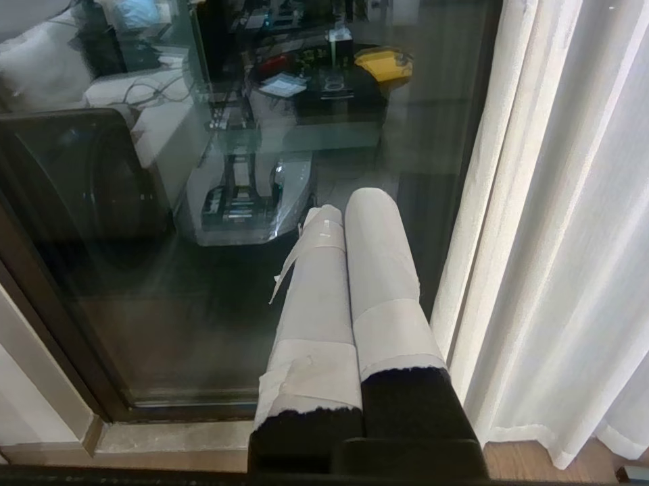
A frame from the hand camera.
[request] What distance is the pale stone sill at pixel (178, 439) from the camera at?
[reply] Looks like 48.0 inches.
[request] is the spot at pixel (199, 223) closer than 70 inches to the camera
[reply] yes
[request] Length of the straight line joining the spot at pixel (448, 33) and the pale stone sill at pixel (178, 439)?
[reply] roughly 47.3 inches
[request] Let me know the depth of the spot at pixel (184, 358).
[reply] The depth is 44.3 inches.
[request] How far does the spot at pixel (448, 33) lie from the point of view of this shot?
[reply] Somewhere near 24.6 inches.
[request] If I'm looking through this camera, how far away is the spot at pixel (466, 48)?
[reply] It's about 25.1 inches away.
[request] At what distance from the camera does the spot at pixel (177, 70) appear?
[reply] Roughly 25.9 inches from the viewpoint.
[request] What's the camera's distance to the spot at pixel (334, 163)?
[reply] I'd estimate 30.3 inches.
